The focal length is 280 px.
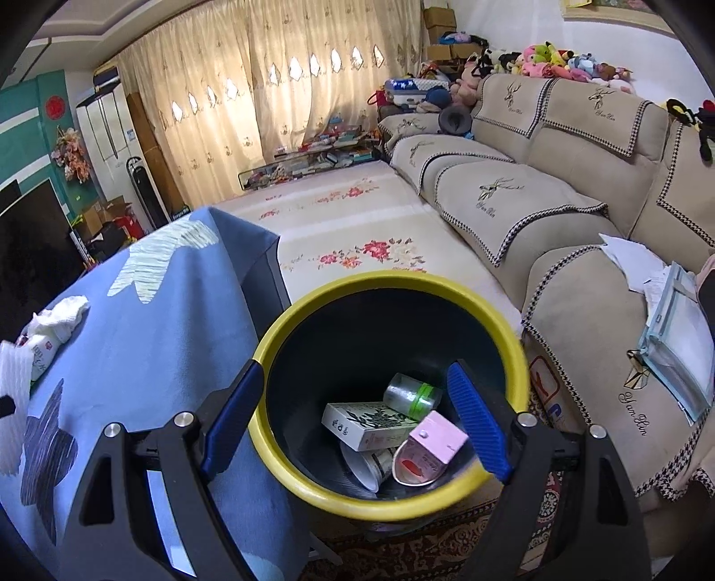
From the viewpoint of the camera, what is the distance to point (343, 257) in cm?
118.7

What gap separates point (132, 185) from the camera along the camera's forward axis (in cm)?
171.7

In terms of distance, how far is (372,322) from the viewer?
0.313 meters

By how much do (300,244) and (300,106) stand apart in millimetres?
1771

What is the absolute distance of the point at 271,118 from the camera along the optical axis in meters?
2.205

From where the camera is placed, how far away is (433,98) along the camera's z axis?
5.309ft

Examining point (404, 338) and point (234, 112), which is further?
point (234, 112)

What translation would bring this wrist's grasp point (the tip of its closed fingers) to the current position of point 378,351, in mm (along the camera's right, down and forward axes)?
(29, 38, 209)

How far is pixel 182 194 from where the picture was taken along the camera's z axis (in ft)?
7.854

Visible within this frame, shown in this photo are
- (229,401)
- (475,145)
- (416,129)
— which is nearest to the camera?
(229,401)

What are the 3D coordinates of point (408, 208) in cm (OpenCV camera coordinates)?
(29.5, -46.4, 144.0)

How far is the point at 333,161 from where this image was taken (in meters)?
2.201

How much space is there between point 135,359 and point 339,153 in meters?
2.406

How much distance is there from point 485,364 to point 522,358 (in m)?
0.047

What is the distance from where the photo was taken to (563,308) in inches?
20.58

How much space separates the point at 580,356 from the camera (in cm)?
45.9

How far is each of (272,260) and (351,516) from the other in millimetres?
466

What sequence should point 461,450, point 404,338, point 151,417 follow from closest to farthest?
point 151,417 < point 461,450 < point 404,338

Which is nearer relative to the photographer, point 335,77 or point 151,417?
point 151,417

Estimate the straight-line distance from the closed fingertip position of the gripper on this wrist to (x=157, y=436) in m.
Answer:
0.094

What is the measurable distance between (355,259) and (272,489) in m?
1.043

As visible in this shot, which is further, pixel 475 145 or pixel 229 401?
pixel 475 145

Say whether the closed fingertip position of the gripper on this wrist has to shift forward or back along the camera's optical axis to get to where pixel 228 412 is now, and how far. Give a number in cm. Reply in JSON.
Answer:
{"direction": "back", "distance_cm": 5.4}

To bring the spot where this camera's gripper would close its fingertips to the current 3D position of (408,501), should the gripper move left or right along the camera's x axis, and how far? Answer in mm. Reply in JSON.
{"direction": "right", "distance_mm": 32}

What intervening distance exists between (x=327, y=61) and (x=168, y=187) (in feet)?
6.529

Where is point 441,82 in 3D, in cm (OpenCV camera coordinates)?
(68.7, -166.3, 162.4)

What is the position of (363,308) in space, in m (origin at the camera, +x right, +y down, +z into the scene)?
(0.010, 0.017, 0.304)
